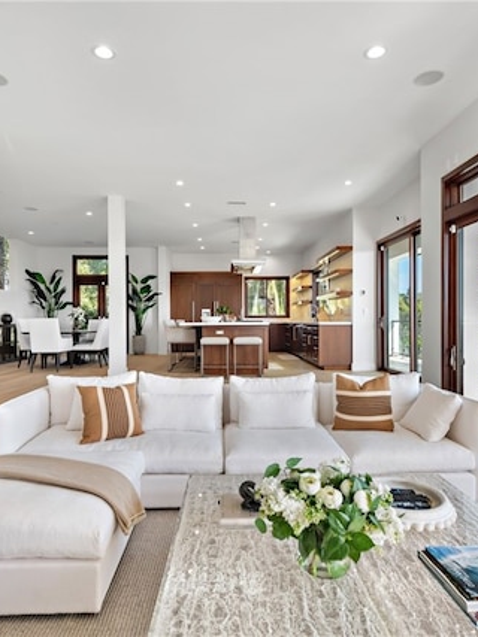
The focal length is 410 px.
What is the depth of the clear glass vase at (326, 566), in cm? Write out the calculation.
Opposite edges: (300, 561), (350, 569)
Real span ≈ 16.3 cm
Span in pixels = sqrt((350 - 300)^2 + (569 - 561)^2) = 51 px
Depth = focal length * real span / span in pixels = 410 * 16.3 / 51 = 131.0 cm
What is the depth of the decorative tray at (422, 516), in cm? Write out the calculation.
Opposite edges: (383, 479), (454, 522)
Real span ≈ 35.2 cm
Span in pixels = sqrt((454 - 383)^2 + (522 - 479)^2) = 83 px
Depth = focal length * real span / span in pixels = 410 * 35.2 / 83 = 173.9 cm
